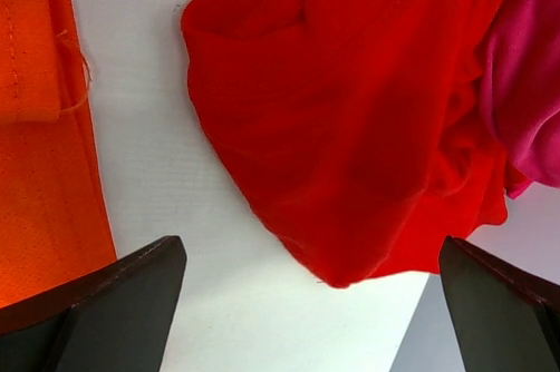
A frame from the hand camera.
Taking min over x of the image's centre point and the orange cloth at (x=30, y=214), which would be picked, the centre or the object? the object
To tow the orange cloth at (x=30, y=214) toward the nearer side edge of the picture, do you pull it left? yes
